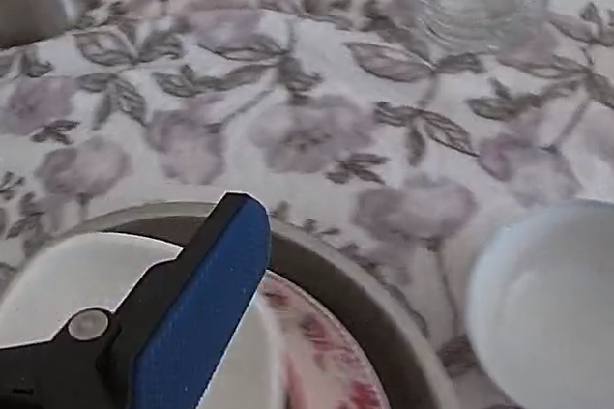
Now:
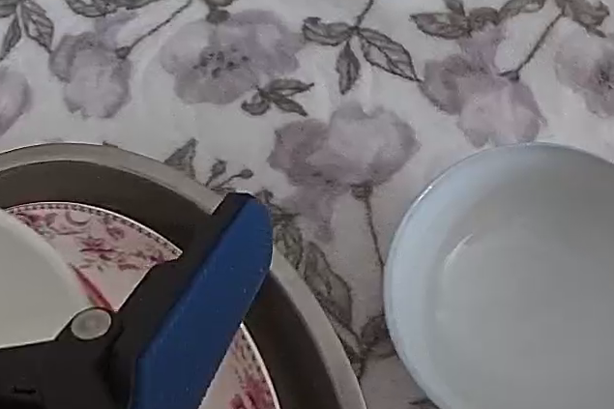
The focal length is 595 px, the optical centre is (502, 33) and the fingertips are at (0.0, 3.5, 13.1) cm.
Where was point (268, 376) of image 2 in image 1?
[378, 381]
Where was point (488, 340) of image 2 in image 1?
[545, 356]
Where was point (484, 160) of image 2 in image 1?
[535, 215]
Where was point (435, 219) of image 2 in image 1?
[497, 262]
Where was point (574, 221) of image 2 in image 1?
[609, 261]
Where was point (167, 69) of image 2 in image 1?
[257, 143]
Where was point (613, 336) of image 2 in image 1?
out of view
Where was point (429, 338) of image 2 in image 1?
[497, 355]
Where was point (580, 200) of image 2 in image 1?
out of view
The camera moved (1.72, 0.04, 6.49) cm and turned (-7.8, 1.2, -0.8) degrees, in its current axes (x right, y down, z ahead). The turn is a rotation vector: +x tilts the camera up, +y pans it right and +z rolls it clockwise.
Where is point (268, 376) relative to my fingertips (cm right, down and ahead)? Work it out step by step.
Match in image 1: (378, 381)
Lens distortion: too large to triangulate
Depth by eye ~ 15.4 cm
Right of the camera ~ -7.4 cm
Down from the camera ~ 10.8 cm
Offset = (right, down, depth) - fingertips = (-7.4, 10.8, 15.4) - (0.0, 3.5, 13.1) = (-7.4, 7.3, 2.3) cm
Between the fingers? no
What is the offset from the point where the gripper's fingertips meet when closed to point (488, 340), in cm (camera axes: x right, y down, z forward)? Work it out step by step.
Match in image 1: (545, 356)
Lens distortion: too large to triangulate
Depth by eye ~ 21.1 cm
Right of the camera ~ -0.5 cm
Down from the camera ~ 12.0 cm
Offset = (right, down, depth) - fingertips = (-0.5, 12.0, 21.1) - (0.0, 3.5, 13.1) = (-0.5, 8.5, 8.0) cm
Between the fingers? no
